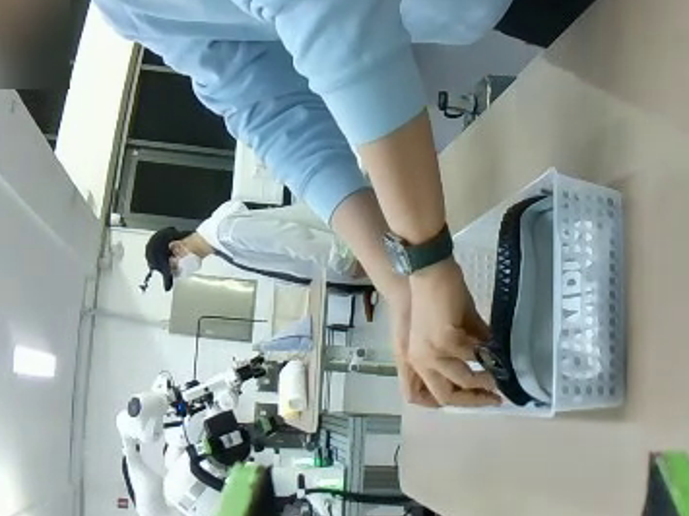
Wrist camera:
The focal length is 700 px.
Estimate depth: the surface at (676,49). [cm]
The surface at (676,49) sits about 51.9 cm away.
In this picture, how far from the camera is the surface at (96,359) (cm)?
Depth: 494.9 cm.
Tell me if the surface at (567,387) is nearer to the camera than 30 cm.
no
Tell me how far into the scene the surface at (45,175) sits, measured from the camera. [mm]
It's 3898 mm away.
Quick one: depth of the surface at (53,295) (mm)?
About 4231 mm.
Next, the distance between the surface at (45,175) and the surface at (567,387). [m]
Straight line: 3.934 m.
